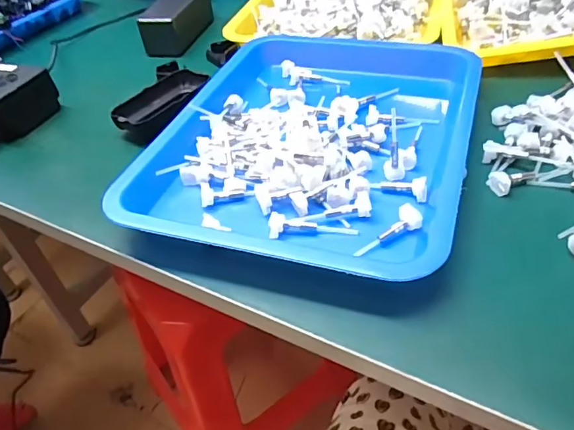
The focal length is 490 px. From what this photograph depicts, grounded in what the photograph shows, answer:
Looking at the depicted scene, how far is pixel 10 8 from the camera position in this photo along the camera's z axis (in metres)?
0.722

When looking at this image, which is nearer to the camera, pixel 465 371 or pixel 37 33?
pixel 465 371

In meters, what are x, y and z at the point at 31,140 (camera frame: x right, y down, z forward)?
(-0.276, -0.081, 0.530)

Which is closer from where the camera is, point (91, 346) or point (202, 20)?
point (202, 20)

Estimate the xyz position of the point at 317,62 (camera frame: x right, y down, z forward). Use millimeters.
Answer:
(35, -175, 558)

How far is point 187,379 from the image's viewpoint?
0.696m

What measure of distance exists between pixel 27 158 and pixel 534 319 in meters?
0.491

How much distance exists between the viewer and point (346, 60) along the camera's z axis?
0.551 meters

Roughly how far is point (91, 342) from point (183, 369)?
2.230 ft

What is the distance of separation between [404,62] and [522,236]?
258 millimetres

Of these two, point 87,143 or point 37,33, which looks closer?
point 87,143

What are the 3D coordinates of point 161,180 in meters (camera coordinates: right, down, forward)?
(-0.107, -0.030, 0.417)

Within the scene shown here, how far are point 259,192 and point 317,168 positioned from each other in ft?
0.174

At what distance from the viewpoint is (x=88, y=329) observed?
1.239 meters

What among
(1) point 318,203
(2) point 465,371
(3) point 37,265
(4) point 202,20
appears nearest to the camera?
(2) point 465,371

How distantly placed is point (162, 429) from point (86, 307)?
1.214ft

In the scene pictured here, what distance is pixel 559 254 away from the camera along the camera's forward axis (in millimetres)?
334

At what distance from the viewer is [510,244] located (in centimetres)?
34.2

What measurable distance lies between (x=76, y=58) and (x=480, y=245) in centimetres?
58.6

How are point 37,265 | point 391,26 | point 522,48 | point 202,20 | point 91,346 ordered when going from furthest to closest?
point 91,346, point 37,265, point 202,20, point 391,26, point 522,48

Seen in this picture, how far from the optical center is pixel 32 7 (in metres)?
0.747

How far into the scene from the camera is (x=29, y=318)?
1372 millimetres

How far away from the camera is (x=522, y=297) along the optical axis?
0.321 metres
